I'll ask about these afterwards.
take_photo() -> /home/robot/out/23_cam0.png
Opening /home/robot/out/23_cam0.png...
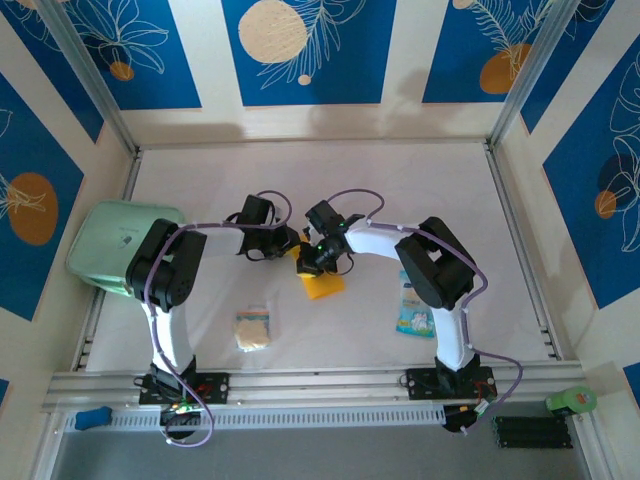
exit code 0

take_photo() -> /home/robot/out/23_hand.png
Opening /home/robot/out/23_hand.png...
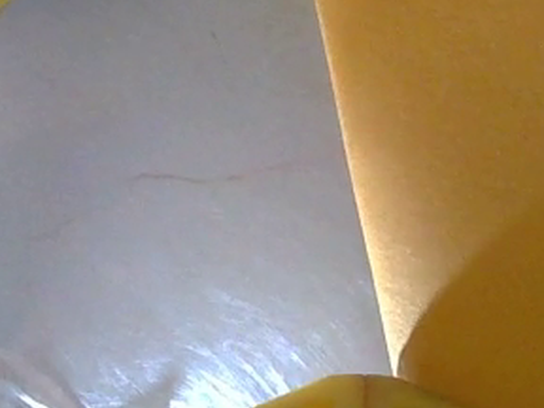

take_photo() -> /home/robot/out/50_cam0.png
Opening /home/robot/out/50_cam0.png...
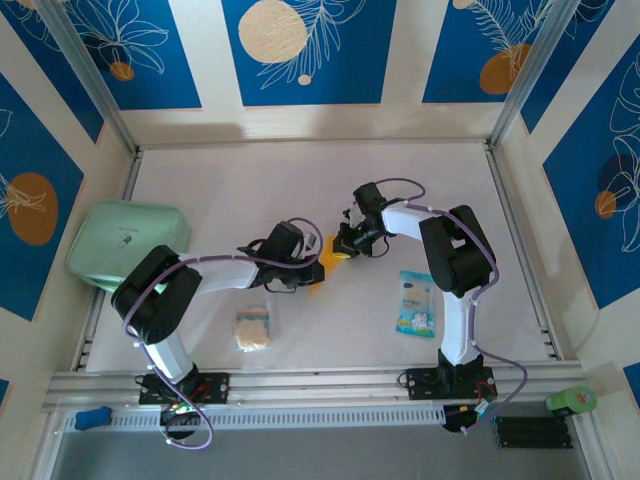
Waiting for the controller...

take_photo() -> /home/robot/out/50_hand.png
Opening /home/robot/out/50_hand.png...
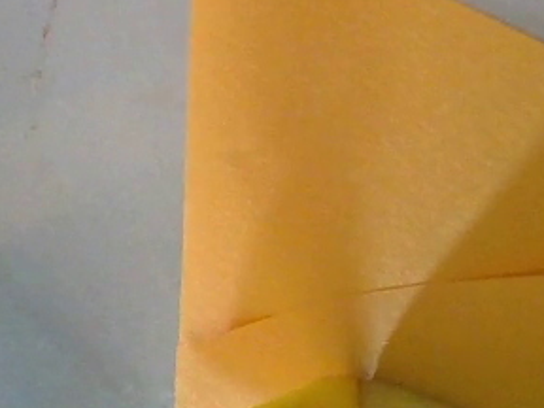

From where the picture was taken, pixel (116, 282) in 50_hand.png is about 5.2 inches away.
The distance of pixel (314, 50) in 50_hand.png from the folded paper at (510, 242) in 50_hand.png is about 1.0 inches.
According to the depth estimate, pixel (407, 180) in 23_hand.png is 3.3 inches from the camera.
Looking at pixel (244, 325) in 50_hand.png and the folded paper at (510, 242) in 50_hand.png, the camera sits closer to the folded paper at (510, 242) in 50_hand.png.
